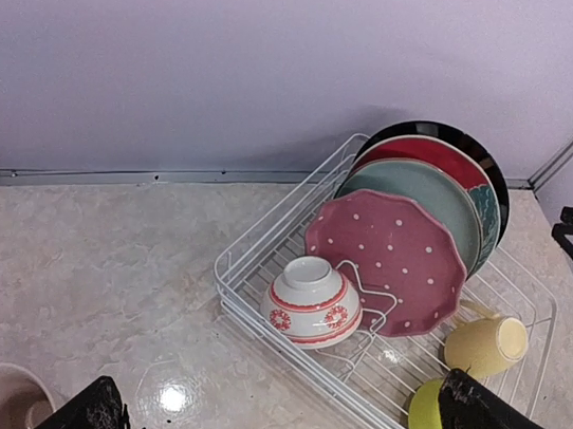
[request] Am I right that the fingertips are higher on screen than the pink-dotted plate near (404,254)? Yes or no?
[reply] No.
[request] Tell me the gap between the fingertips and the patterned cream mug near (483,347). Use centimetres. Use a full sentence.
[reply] Right now, the patterned cream mug near (483,347) is 40.1 centimetres from the gripper tips.
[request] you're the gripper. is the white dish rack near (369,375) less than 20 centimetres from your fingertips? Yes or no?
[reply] No
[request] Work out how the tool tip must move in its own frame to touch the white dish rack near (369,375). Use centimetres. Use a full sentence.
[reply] The TCP reaches the white dish rack near (369,375) after a tool-frame translation of 12.1 centimetres to the right, 29.1 centimetres down and 23.8 centimetres forward.
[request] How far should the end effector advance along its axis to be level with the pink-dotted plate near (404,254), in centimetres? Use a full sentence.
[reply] Looking down the gripper's axis, the fingertips are behind the pink-dotted plate near (404,254) by 26.8 centimetres.
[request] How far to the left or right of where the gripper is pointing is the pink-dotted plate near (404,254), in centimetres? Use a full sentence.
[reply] Lining my fingers up with the pink-dotted plate near (404,254) takes a sideways move of 14.2 centimetres to the right.
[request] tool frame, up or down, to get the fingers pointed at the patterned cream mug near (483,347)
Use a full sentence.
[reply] To aim directly at the patterned cream mug near (483,347), the end effector must shift, in its own frame, down.
